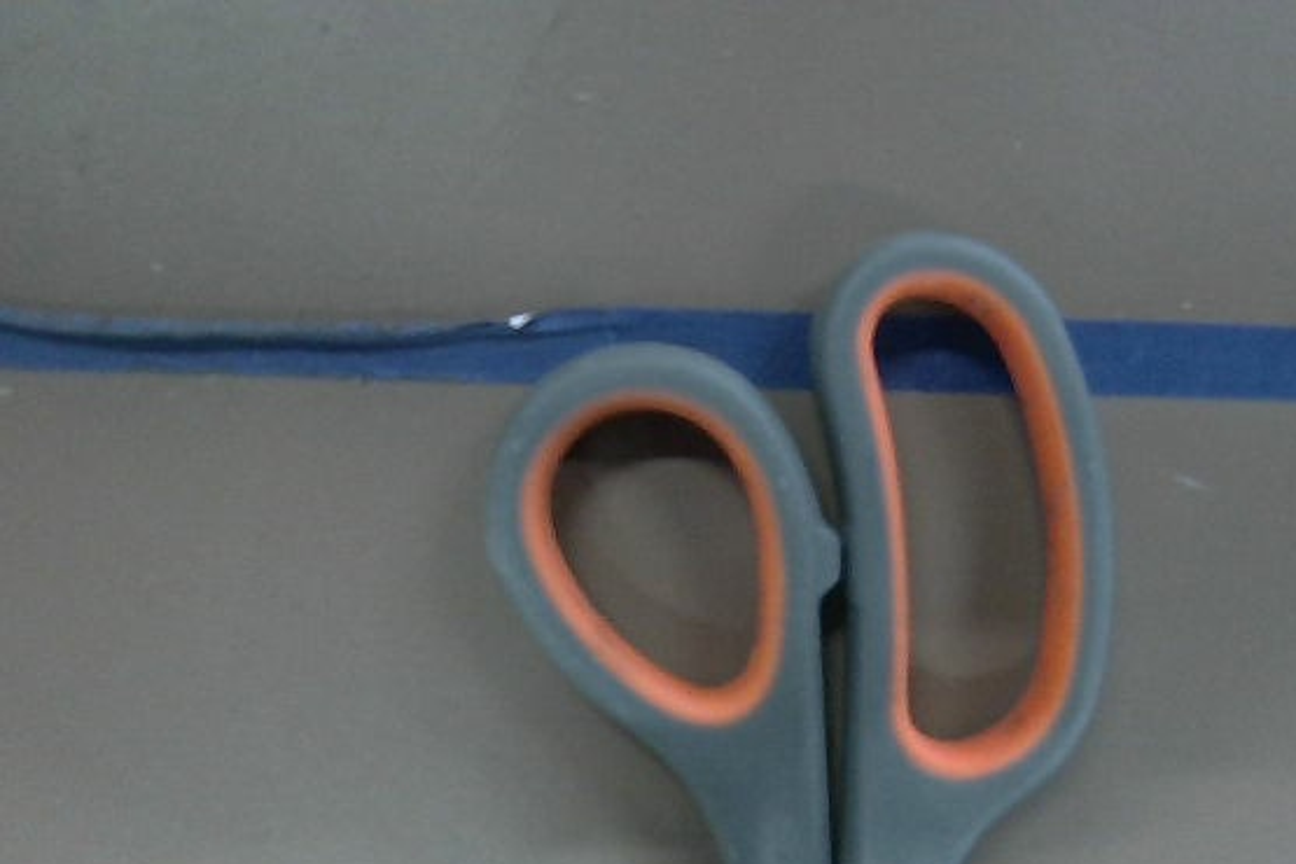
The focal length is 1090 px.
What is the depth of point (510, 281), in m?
0.137
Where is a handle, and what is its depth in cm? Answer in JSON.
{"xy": [925, 795], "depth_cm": 14.2}
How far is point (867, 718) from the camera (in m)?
0.140
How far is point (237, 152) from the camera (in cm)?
13.2
